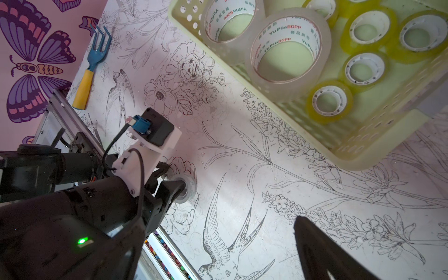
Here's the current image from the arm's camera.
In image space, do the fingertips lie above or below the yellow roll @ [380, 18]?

below

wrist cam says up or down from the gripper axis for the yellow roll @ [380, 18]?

up

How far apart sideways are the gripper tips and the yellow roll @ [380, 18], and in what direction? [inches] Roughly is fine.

right by 7 in

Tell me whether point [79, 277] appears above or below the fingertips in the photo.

below

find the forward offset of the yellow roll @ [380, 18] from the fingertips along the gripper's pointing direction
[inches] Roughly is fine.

6 in

